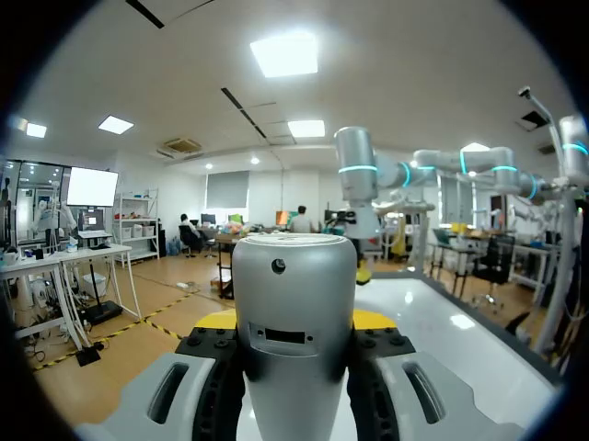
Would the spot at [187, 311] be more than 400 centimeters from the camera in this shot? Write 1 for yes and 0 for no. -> 0
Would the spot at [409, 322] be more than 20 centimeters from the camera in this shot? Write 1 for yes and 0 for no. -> 1
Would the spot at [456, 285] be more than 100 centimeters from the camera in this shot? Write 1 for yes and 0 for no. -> 1
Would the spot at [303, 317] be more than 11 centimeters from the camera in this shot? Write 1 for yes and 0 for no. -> 0
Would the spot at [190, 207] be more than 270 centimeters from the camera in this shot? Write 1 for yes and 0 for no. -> 1
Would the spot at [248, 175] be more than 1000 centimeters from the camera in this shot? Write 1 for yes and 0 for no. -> 0
